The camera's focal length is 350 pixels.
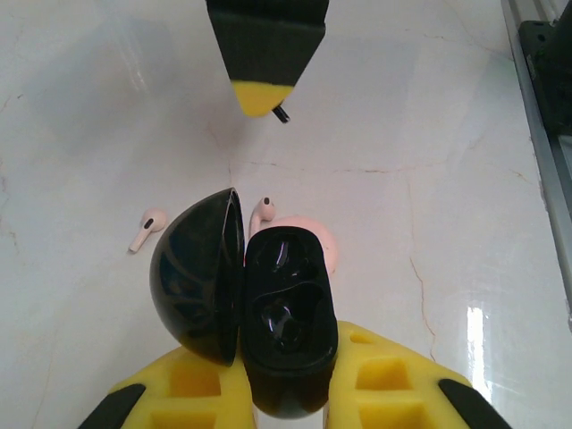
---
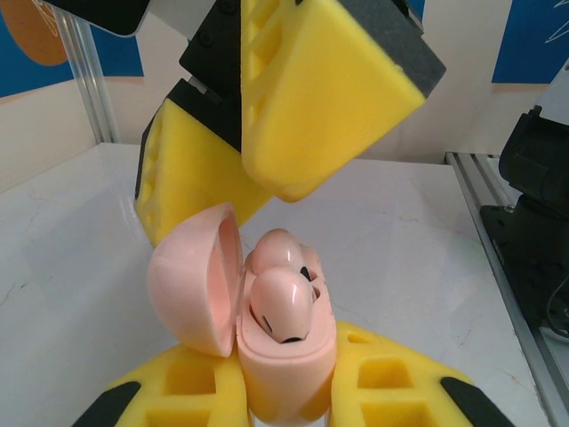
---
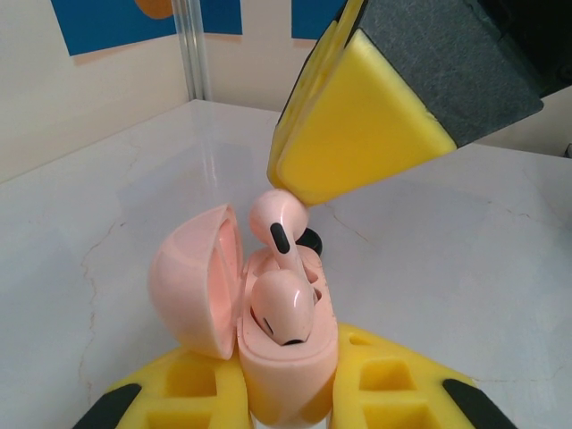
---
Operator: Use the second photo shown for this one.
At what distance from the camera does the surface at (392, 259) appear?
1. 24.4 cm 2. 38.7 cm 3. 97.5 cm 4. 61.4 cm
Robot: 2. 38.7 cm
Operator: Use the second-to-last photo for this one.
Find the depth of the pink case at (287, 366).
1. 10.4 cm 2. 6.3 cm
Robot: 2. 6.3 cm
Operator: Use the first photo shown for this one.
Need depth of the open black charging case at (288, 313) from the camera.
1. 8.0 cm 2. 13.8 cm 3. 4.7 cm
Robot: 1. 8.0 cm
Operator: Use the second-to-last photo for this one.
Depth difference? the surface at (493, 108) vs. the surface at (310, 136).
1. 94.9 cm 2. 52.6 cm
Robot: 2. 52.6 cm
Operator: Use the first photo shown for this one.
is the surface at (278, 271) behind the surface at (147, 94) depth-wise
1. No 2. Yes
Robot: 1. No
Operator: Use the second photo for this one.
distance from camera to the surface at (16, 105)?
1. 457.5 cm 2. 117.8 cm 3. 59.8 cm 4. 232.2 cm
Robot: 3. 59.8 cm
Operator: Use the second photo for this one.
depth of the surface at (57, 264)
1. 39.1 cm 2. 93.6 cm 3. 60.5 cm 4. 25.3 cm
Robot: 1. 39.1 cm
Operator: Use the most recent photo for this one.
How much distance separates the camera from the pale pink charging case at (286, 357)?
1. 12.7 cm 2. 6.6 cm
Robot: 2. 6.6 cm
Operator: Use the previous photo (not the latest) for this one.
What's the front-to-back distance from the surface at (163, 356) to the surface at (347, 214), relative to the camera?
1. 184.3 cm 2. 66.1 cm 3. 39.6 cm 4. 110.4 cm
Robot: 3. 39.6 cm
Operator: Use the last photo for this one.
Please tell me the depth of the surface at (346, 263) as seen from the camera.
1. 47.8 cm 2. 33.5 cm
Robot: 2. 33.5 cm
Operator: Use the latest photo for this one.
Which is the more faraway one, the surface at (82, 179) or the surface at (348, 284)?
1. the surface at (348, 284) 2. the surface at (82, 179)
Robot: 2. the surface at (82, 179)
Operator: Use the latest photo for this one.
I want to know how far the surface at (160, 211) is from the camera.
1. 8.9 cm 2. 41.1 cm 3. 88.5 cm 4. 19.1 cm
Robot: 2. 41.1 cm
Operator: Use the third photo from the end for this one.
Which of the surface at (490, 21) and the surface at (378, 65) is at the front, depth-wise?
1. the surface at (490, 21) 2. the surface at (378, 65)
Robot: 2. the surface at (378, 65)
